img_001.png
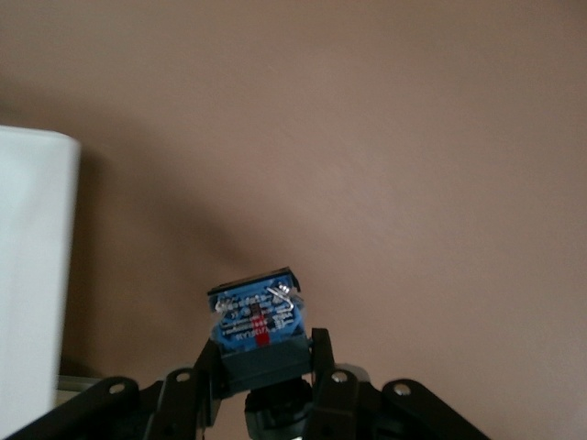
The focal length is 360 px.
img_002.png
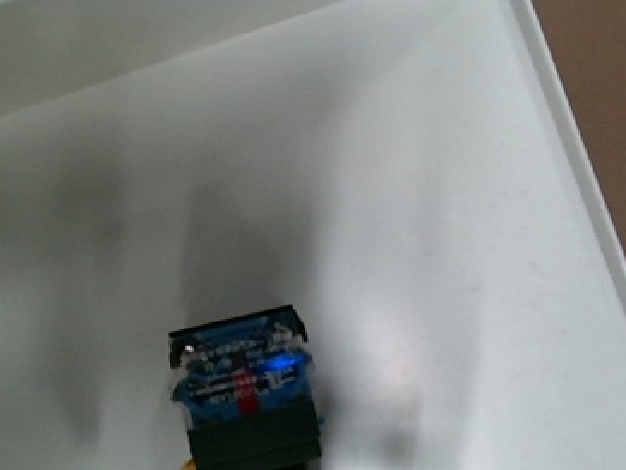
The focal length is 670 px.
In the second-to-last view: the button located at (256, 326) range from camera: 0.137 m
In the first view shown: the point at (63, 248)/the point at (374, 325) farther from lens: the point at (374, 325)
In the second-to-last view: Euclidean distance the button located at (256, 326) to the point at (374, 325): 0.226 m
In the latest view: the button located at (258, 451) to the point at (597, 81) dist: 0.177 m
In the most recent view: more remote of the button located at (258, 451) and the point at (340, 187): the point at (340, 187)
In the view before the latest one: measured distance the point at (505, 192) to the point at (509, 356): 0.159 m
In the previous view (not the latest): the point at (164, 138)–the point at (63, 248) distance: 0.123 m
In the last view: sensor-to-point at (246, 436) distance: 0.165 m
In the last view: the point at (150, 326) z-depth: 0.205 m
